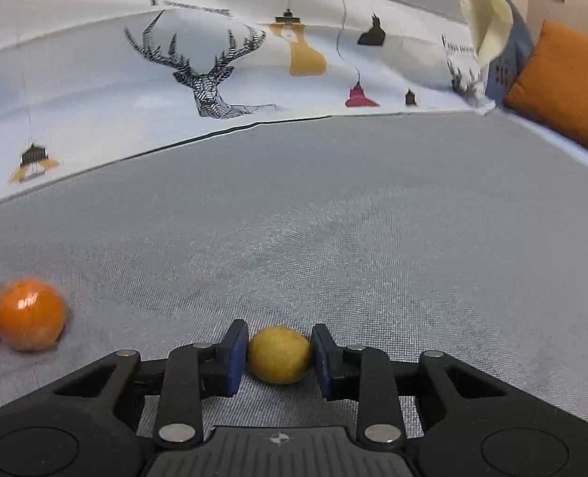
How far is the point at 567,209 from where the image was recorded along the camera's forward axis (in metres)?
0.312

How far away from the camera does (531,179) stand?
367mm

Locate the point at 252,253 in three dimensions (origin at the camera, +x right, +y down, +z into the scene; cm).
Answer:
(-2.4, 0.9, 20.6)

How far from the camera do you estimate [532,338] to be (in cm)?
15.7

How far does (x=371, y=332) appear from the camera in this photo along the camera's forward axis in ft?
0.527

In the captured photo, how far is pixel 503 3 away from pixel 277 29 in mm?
675

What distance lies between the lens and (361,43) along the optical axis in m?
0.525

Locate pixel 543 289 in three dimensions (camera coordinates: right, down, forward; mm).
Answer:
(172, 33, 193)

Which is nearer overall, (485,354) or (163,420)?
(163,420)

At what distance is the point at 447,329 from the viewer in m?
0.164

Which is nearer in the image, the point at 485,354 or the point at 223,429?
the point at 223,429

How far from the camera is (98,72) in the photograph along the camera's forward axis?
13.16 inches

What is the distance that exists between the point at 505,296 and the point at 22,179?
0.426m

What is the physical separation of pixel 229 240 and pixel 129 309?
0.254ft

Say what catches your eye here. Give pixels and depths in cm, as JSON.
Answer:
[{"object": "small yellow-green fruit", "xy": [280, 354], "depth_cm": 12.1}, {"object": "grey cloth", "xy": [378, 241], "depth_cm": 22.5}]

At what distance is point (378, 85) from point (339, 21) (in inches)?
5.30

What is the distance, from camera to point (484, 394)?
0.229 feet

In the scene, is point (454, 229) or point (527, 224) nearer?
point (454, 229)
